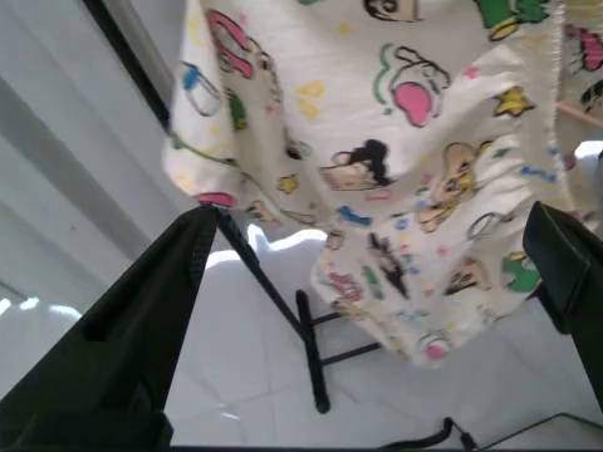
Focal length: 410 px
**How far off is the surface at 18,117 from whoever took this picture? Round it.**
around 113 centimetres

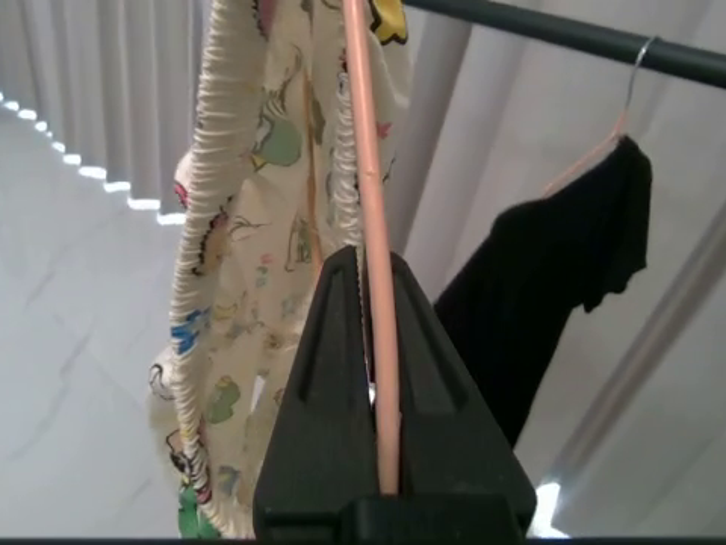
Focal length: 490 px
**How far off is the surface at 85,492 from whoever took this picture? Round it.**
around 109 centimetres

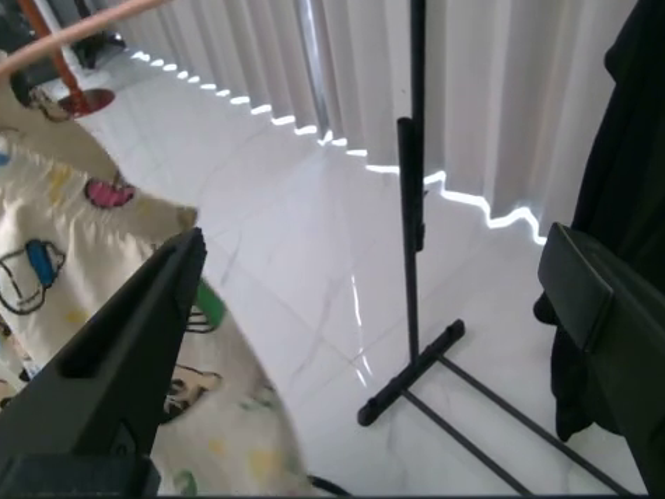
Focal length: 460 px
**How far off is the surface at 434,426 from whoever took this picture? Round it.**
around 112 centimetres

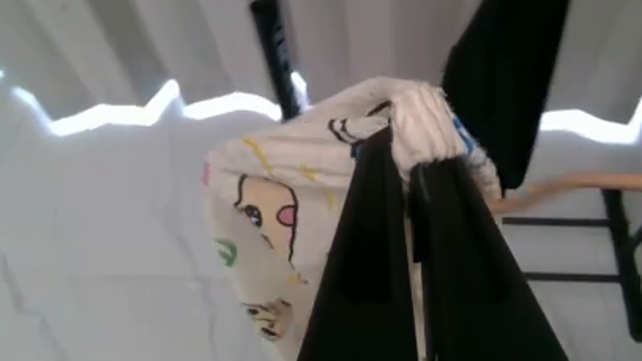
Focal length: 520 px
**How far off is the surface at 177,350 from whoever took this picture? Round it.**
around 119 centimetres

